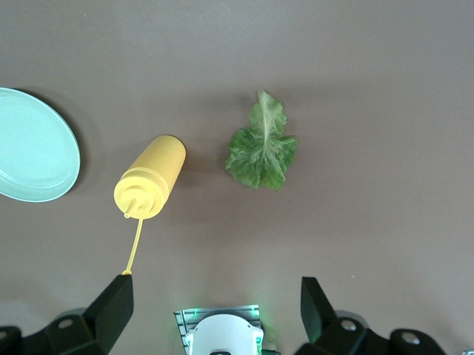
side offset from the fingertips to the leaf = Right 5.2 centimeters
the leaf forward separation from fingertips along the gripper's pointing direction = 33.1 centimeters
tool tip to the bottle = 20.7 centimeters
